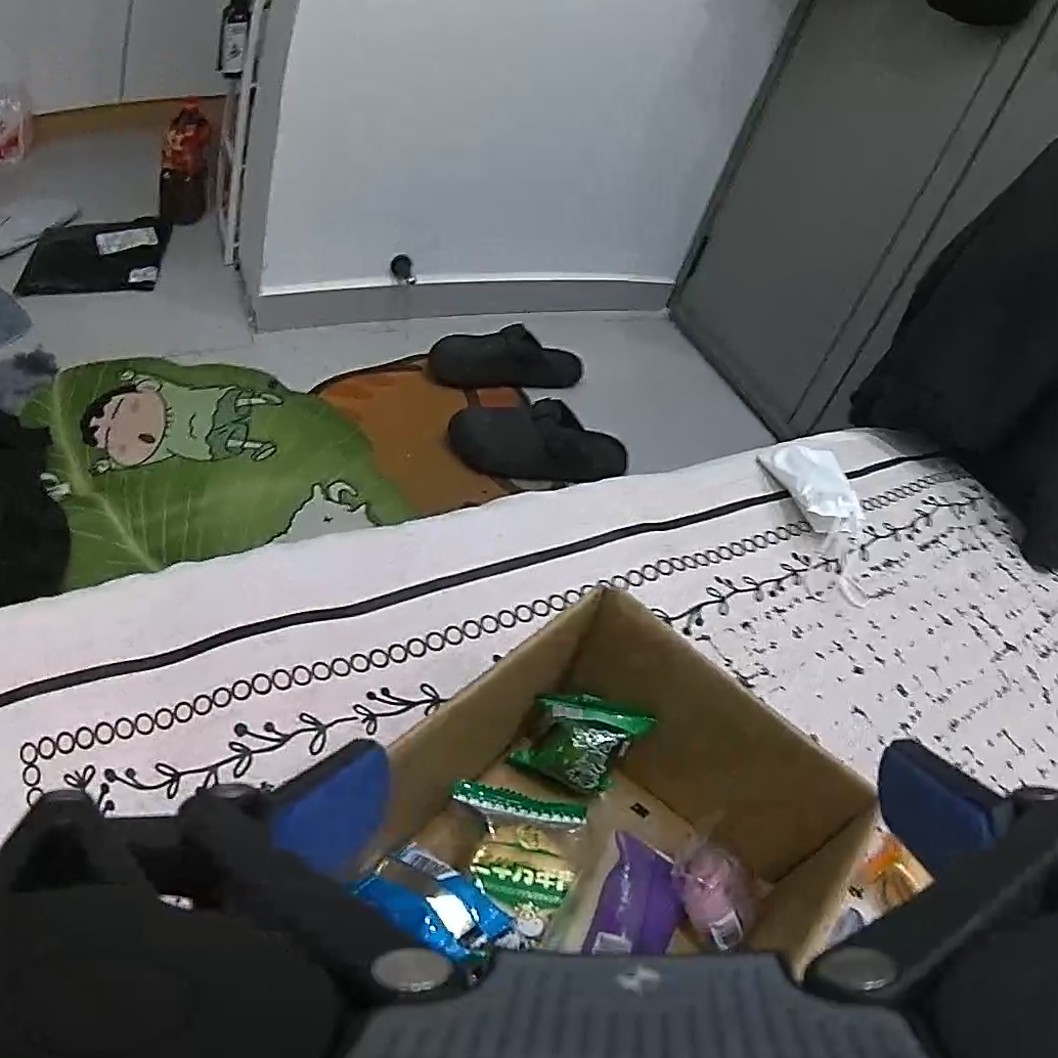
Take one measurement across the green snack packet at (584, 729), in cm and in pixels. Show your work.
Actual size ≈ 4.2 cm
Endpoints: (563, 784), (597, 698)
Size in pixels = √((597 - 563)² + (784 - 698)²) = 92 px
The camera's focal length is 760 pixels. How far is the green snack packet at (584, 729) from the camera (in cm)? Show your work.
Depth = focal length × actual size / size in pixels = 760 × 4.2 / 92 = 34.7 cm
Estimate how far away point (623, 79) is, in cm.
118.3
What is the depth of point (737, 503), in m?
0.532
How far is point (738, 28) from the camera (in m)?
1.186
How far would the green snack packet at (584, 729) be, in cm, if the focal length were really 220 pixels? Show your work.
Depth = focal length × actual size / size in pixels = 220 × 4.2 / 92 = 10.0 cm
